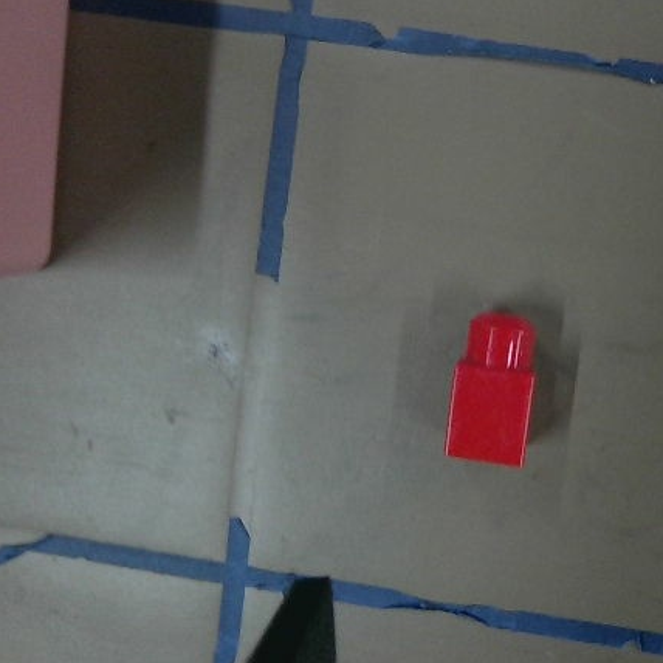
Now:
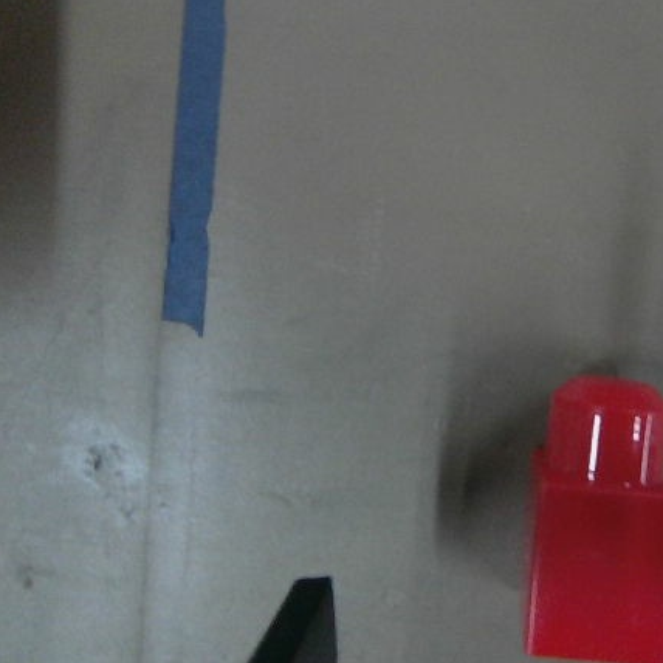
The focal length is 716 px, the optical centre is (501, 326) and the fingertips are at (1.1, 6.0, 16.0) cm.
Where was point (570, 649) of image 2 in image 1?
[470, 454]
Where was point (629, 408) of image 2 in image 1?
[509, 328]
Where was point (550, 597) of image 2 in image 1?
[459, 425]
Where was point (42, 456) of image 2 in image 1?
[184, 347]
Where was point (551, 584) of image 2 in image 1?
[459, 418]
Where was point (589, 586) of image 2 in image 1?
[480, 420]
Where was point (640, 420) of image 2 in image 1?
[515, 335]
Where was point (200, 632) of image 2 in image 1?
[268, 452]
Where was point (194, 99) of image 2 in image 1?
[279, 151]
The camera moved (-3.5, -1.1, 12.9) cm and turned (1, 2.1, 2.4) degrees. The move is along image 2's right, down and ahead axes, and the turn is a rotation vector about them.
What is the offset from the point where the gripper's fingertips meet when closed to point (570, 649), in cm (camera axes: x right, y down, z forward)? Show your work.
Match in image 1: (470, 454)
Lens distortion: small
Corrected for the turn = (470, 454) rotated by (-1, -2.1, -2.4) degrees = (449, 469)
Parallax in y = 469 - 649 = -180 px
Pixels from centre = 469 - 326 = 143 px
Depth = (focal length * move down - pixels from centre * move ahead) / parallax = (716 * (-1.1) - 143 * 12.9) / (-180) = (-787.6 - 1844.7) / (-180) = -2632.3 / (-180) = 14.6 cm
Right of the camera = (x - centre x) * depth / focal length = (570 - 501) * 14.6 / 716 = 1.4 cm
Down from the camera = (y - centre y) * depth / focal length = (649 - 326) * 14.6 / 716 = 6.6 cm
From the fingertips = (right, down, depth) - fingertips = (1.4, 6.6, 14.6) - (1.1, 6.0, 16.0) = (0.3, 0.6, -1.4) cm
Between the fingers? yes
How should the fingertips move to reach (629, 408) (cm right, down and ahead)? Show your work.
Match in image 1: (509, 328)
Lens distortion: small
Corrected for the turn = (509, 328) rotated by (-1, -2.1, -2.4) degrees = (483, 341)
Parallax in x = 483 - 629 = -146 px
Pixels from centre = 483 - 501 = -18 px
Depth = (focal length * move right - pixels from centre * move ahead) / parallax = (716 * (-3.5) - (-18) * 12.9) / (-146) = (-2506 - (-232.2)) / (-146) = -2273.8 / (-146) = 15.6 cm
Right of the camera = (x - centre x) * depth / focal length = (629 - 501) * 15.6 / 716 = 2.8 cm
Down from the camera = (y - centre y) * depth / focal length = (408 - 326) * 15.6 / 716 = 1.8 cm
From the fingertips = (right, down, depth) - fingertips = (2.8, 1.8, 15.6) - (1.1, 6.0, 16.0) = (1.7, -4.2, -0.4) cm
Between the fingers? no
